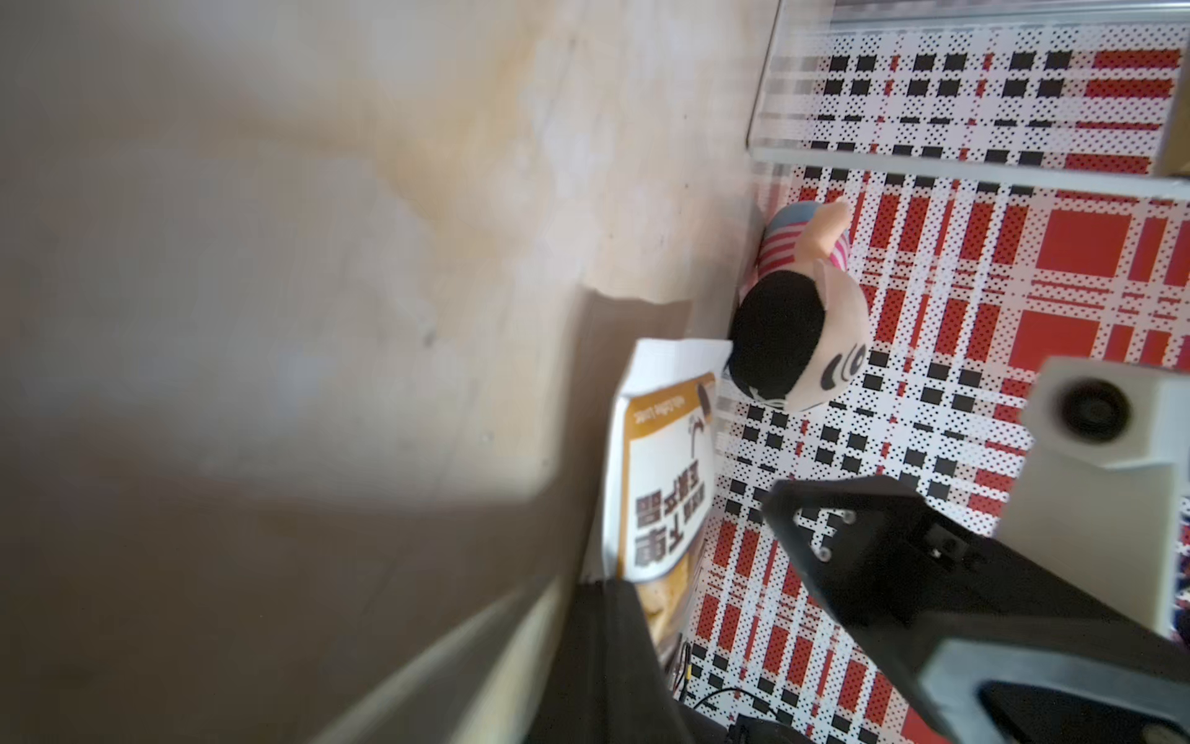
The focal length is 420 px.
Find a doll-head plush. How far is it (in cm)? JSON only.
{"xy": [799, 323], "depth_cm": 28.5}
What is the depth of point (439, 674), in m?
0.071
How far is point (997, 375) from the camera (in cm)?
52.2
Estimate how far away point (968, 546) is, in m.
0.173
